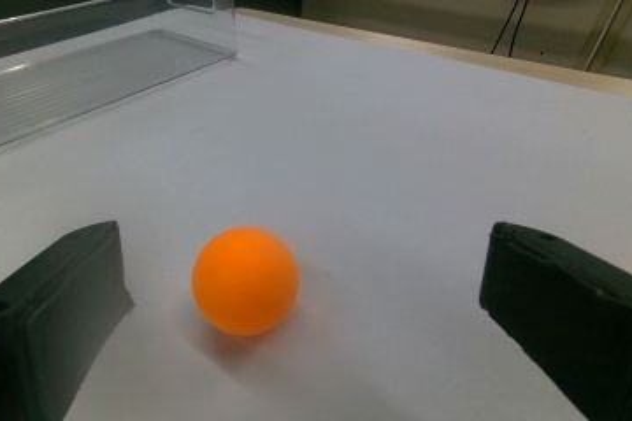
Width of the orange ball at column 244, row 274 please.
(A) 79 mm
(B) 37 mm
B

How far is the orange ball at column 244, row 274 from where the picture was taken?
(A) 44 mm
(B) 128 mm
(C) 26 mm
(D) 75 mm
B

